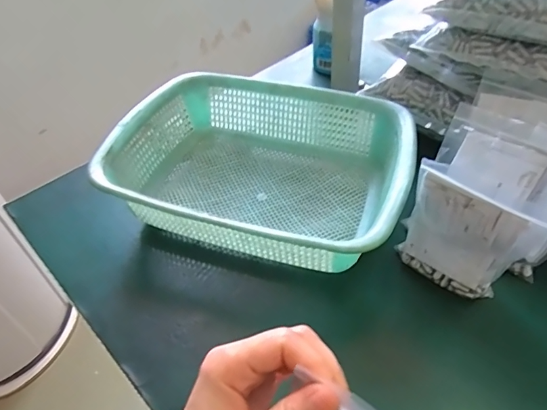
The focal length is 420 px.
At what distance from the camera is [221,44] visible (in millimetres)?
1773

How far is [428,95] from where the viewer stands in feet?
1.611

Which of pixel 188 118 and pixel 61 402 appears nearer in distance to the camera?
pixel 188 118

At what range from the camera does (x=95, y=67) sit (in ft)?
4.365

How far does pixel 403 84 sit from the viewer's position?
51.6 cm

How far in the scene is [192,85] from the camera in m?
0.516

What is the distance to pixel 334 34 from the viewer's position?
547mm

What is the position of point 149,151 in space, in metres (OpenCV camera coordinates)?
(-0.142, -0.061, 0.480)

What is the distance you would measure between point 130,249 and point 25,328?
1302 mm

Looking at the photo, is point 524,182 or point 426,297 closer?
point 524,182

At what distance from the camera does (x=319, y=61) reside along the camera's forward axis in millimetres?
660

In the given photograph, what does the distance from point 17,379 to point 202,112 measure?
1008 mm

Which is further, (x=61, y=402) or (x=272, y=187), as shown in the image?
(x=61, y=402)

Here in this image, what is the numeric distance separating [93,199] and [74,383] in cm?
88.1

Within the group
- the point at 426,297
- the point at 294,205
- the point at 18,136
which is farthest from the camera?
the point at 18,136

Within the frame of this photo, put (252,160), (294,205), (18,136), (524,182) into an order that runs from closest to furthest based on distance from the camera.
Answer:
(524,182), (294,205), (252,160), (18,136)

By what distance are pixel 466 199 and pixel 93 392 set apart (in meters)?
1.178

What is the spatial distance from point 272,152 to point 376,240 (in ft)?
0.778

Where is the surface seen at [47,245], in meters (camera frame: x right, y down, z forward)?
(-0.243, 0.044, 0.449)

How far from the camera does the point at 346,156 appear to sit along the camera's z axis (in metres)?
0.505

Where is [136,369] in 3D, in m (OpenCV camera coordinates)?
(-0.115, 0.139, 0.353)

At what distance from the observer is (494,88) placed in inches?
16.61

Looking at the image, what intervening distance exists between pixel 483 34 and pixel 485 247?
0.742 ft
